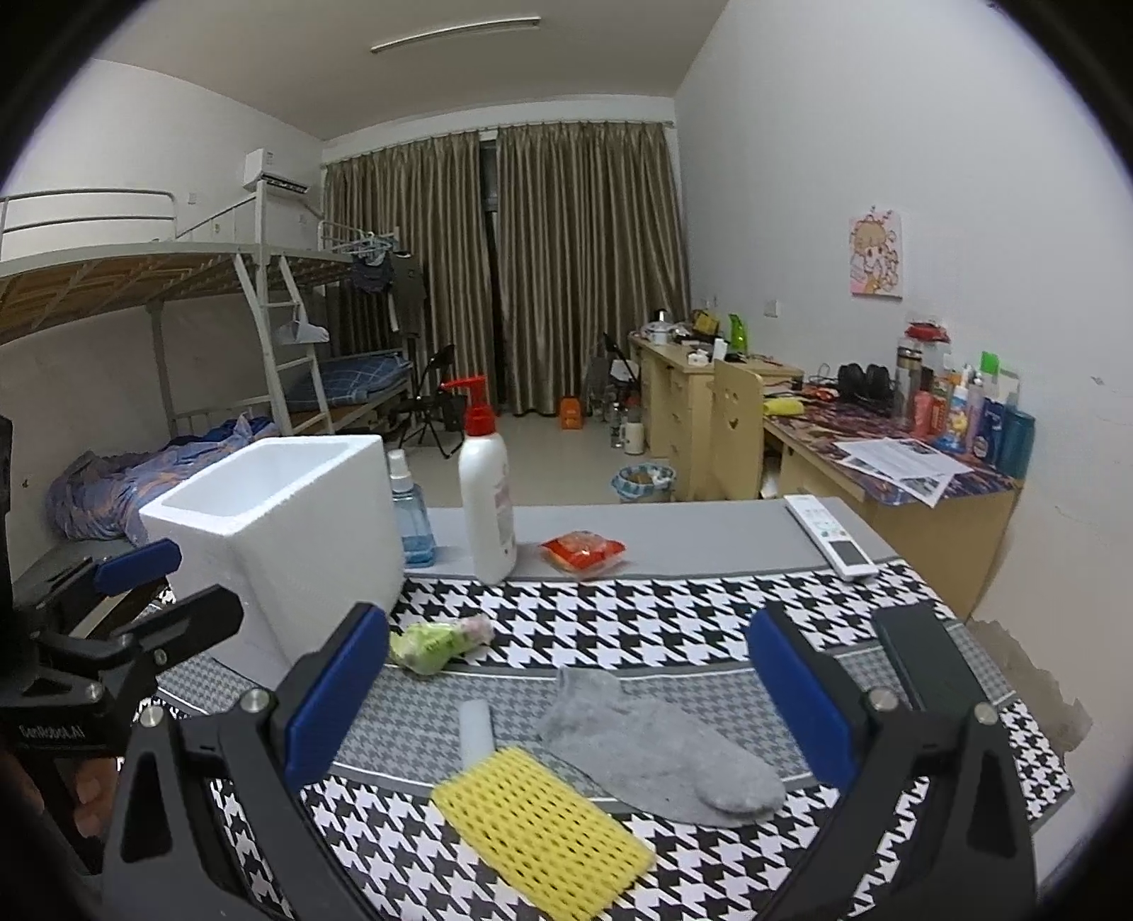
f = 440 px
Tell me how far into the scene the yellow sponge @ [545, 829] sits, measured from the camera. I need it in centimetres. about 17.6 centimetres
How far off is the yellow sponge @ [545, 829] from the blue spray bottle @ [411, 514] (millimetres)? about 335 millimetres
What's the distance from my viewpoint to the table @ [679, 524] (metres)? about 0.518 metres
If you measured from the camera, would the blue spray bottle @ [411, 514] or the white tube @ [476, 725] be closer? the white tube
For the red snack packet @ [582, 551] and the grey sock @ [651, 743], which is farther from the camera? the red snack packet
